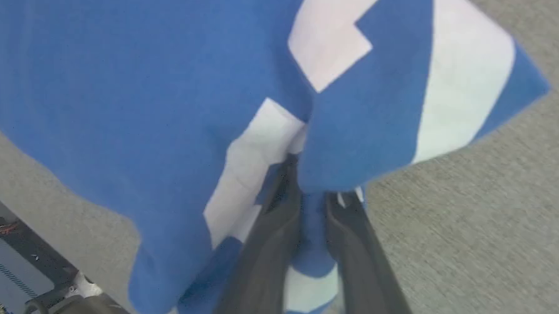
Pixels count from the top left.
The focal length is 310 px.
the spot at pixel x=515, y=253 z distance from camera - 4.7 inches.
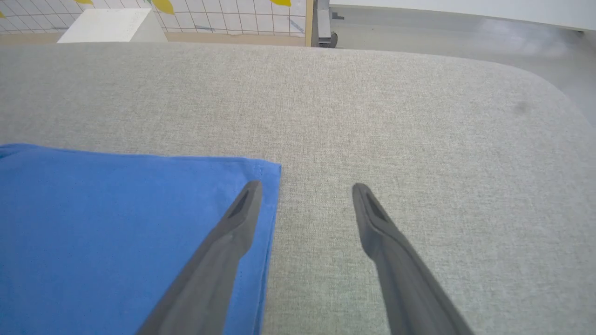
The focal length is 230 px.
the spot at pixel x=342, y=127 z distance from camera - 7.5 inches.
